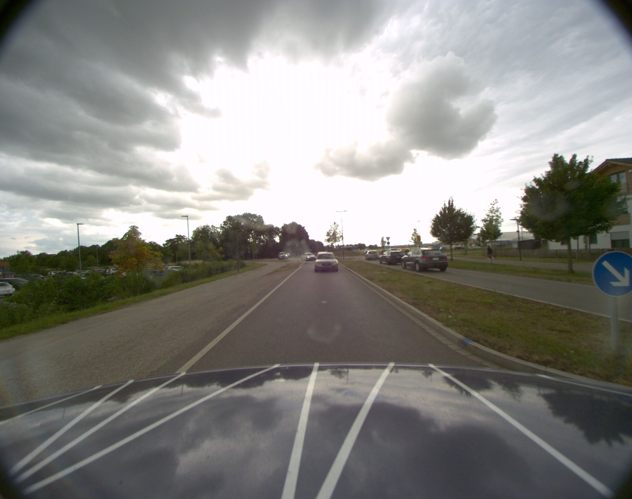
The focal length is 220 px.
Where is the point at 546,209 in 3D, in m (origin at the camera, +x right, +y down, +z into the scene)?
(12.97, -2.38, 12.55)

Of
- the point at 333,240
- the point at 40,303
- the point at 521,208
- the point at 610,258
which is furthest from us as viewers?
the point at 333,240

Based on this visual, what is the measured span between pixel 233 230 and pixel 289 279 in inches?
2653

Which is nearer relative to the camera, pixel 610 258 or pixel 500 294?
pixel 500 294

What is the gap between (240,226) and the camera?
7326 centimetres

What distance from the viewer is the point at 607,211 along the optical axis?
1132 centimetres

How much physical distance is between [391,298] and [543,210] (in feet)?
40.8

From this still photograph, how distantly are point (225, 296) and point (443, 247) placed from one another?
3376 inches

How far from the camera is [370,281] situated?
35.4 ft

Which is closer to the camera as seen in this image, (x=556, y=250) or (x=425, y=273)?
(x=425, y=273)

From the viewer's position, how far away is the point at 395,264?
22645mm

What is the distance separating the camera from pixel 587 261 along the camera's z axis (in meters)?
18.0

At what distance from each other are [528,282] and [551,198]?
630cm

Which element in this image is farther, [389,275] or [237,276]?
[237,276]

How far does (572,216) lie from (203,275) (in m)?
26.6

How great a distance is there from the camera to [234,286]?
12.3 metres

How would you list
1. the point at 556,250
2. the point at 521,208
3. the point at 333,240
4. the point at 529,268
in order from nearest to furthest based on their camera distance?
the point at 521,208 < the point at 529,268 < the point at 556,250 < the point at 333,240

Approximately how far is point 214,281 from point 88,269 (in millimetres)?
75942

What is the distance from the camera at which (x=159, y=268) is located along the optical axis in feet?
54.5

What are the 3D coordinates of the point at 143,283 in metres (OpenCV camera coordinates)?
(-11.08, 2.04, 14.13)

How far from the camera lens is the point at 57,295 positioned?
34.1 feet

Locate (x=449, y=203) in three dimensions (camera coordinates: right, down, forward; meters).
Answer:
(14.58, -5.37, 24.43)

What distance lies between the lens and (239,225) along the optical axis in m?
72.7
